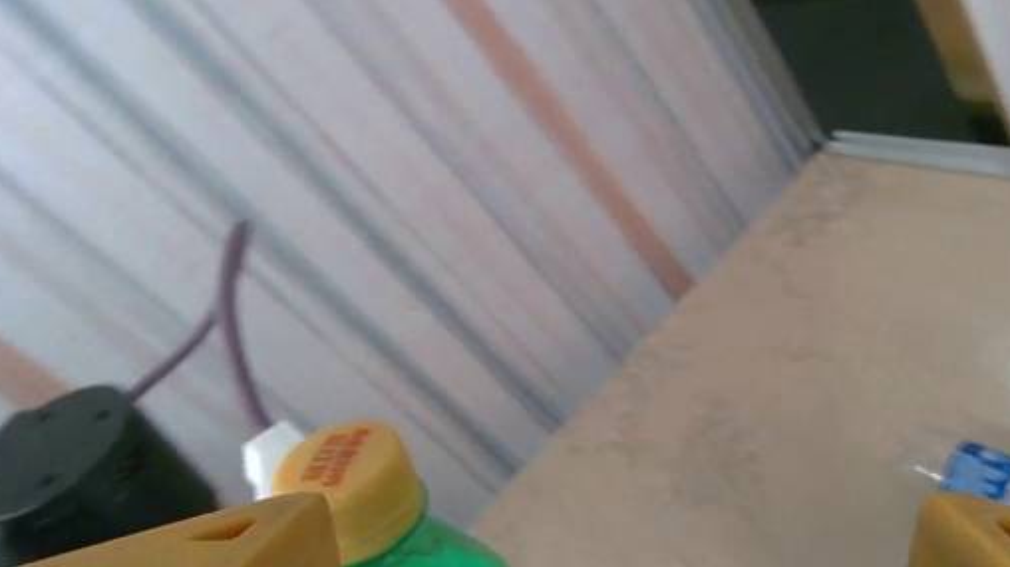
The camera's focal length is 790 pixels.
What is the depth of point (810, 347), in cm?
73.2
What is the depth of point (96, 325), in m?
0.689
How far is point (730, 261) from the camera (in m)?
0.905
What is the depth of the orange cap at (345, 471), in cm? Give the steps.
True size ≈ 3.2 cm
Edge pixels: (311, 436), (405, 533)
Size in the image = sqrt((405 - 311)^2 + (533 - 436)^2) = 135 px
Distance = focal length * true size / size in the image = 790 * 3.2 / 135 = 18.7 cm
